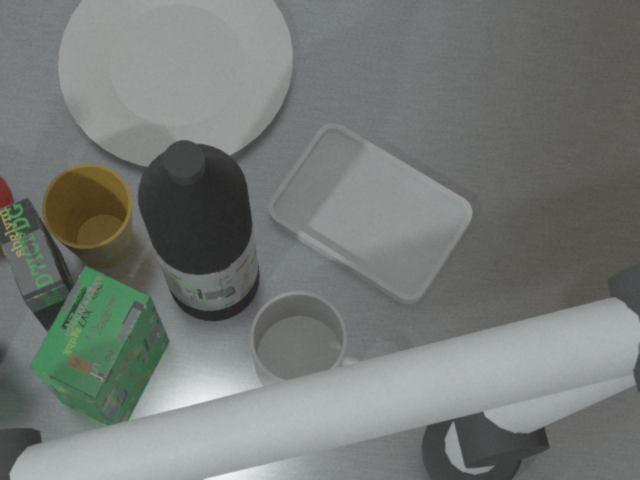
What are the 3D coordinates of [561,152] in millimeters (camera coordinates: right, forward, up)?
(238, 1358, 86)

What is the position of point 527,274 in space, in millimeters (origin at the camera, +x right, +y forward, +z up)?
(199, 1320, -33)

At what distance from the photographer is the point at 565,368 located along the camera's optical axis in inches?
34.86

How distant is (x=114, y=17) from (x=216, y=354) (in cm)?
36.4

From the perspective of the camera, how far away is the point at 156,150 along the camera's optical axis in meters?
1.346

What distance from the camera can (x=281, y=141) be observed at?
1362 mm

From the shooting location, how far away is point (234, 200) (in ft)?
3.542

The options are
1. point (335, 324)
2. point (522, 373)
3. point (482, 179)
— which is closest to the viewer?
point (522, 373)

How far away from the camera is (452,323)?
130.5 cm

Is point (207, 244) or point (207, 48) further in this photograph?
point (207, 48)

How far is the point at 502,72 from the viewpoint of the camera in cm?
138.5

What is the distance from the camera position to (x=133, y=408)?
1.273 metres

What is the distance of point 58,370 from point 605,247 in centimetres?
53.8

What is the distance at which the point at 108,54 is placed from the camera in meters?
1.385

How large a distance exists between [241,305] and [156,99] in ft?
0.771

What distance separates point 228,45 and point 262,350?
0.318 meters
